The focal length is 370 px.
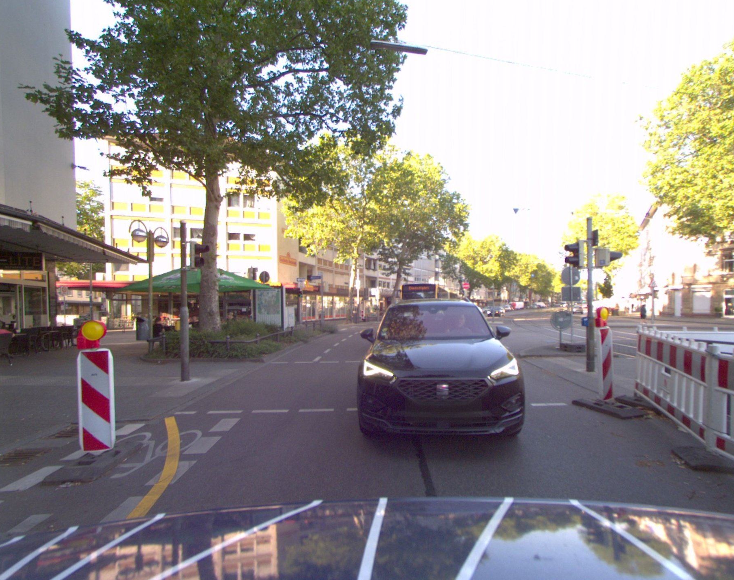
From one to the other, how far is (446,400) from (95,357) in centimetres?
1357

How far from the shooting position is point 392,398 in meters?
3.52

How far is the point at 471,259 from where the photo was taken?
73923 mm

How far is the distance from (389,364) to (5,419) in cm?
613

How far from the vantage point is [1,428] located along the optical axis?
5451 millimetres

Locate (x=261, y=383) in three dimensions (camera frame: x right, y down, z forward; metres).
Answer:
(-2.34, 2.09, 8.25)

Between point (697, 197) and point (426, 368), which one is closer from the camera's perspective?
point (426, 368)

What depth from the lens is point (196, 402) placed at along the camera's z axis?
6742mm

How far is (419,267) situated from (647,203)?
45.1 meters

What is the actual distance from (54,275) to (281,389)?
1488 centimetres

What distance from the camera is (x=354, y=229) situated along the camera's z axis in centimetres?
3275

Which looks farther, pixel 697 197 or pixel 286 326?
pixel 697 197

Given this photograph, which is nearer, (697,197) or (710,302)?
(697,197)

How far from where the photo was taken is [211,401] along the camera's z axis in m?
6.83

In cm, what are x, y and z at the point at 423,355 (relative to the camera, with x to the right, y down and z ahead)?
(70, 81, 451)

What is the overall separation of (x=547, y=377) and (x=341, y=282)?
40838 millimetres

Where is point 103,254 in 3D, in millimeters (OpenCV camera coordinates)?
(-9178, -1200, 13526)

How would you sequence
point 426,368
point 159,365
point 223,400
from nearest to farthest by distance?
point 426,368 → point 223,400 → point 159,365

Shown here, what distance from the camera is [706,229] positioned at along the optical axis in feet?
83.1

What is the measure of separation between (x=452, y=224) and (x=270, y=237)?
67.5 feet

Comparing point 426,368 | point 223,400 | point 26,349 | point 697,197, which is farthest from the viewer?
point 697,197

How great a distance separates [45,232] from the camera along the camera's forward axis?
9791 millimetres

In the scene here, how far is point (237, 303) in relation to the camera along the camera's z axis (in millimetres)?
31981
